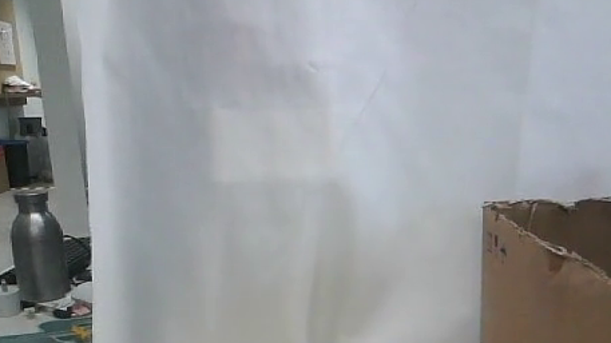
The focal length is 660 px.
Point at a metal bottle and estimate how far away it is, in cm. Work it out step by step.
Position in the image: (35, 231)
Edge pixels: (29, 189), (46, 300)
Size in the image = √((46 − 29)² + (300 − 189)²) = 112 px
True size ≈ 18.9 cm
Depth = focal length × true size ÷ size in the image = 660 × 18.9 ÷ 112 = 111.4 cm
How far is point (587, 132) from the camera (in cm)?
69.1
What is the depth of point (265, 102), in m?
0.667
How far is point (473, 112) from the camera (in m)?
0.681
